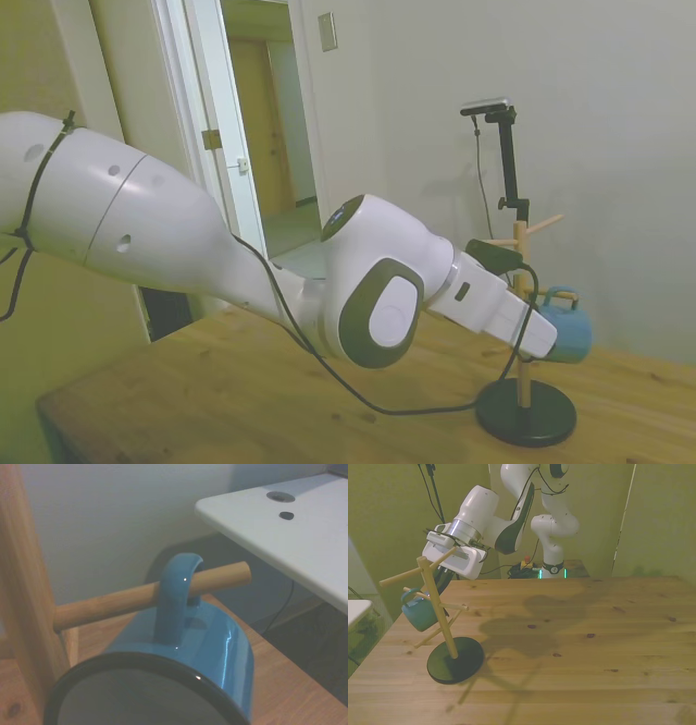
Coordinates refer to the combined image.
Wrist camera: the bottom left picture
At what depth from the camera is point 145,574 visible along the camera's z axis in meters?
0.909

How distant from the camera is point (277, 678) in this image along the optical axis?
388 mm

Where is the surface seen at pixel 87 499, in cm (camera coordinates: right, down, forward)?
(-17.4, -19.8, 68.7)

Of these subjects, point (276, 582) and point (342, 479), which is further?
point (276, 582)

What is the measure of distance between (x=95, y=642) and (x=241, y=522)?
40.7 centimetres

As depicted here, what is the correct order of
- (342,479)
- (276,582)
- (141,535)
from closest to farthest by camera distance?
1. (141,535)
2. (342,479)
3. (276,582)

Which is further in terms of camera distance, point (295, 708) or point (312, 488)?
point (312, 488)

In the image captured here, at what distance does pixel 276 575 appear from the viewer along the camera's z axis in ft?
4.446

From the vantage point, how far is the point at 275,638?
62.25 inches

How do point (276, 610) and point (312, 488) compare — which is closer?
point (312, 488)

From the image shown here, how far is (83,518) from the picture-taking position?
2.315 feet

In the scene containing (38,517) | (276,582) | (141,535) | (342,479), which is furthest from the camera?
(276,582)

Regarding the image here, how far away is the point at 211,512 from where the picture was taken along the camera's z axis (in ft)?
2.300

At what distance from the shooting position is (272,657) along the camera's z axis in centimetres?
41.2

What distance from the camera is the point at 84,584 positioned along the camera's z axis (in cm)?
80.8

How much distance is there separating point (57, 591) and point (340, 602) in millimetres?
583

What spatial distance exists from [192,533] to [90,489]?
332mm

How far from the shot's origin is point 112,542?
2.574 ft

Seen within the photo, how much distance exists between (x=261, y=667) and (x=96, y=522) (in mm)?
493

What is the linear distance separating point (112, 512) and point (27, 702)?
49.6 cm

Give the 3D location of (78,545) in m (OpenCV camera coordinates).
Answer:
(-0.207, -0.111, 0.737)

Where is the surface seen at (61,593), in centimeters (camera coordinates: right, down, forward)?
(-26.1, -0.6, 78.3)

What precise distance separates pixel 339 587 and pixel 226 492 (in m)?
0.485
